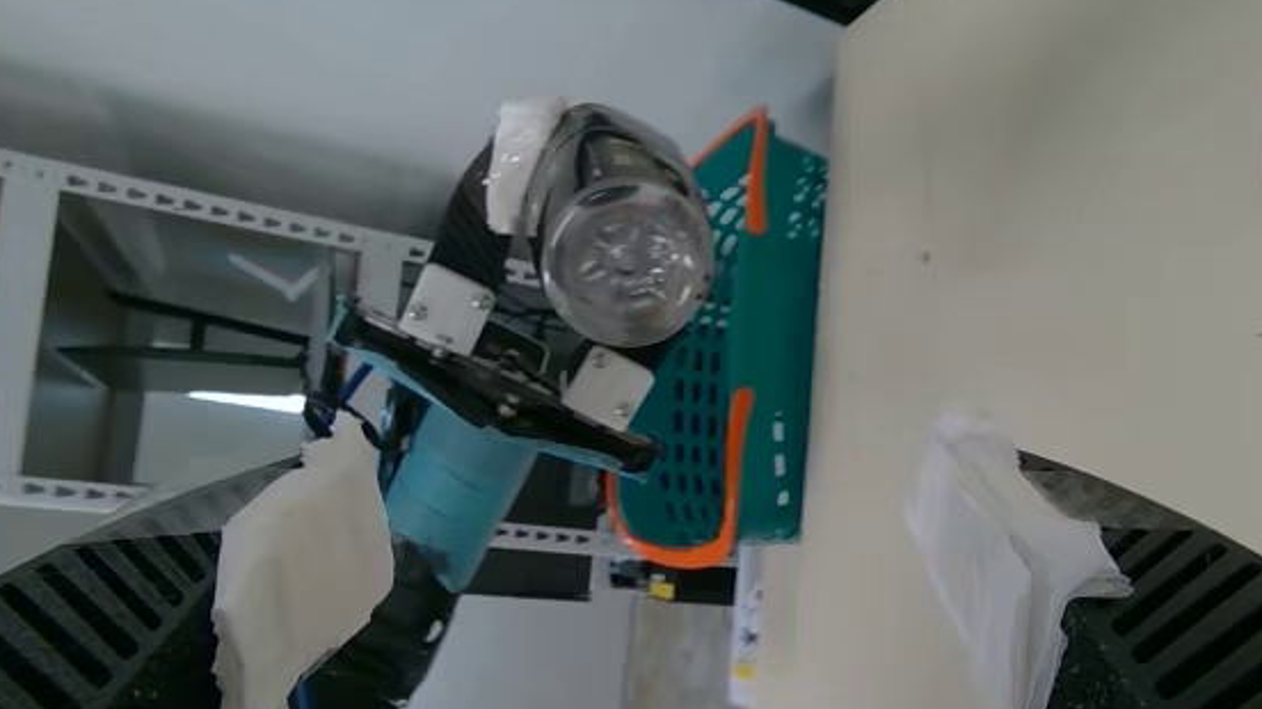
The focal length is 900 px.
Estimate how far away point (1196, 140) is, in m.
0.414
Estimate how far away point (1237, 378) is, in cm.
38.6
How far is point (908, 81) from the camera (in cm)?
62.2
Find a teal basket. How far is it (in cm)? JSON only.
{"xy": [783, 332], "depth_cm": 69.5}
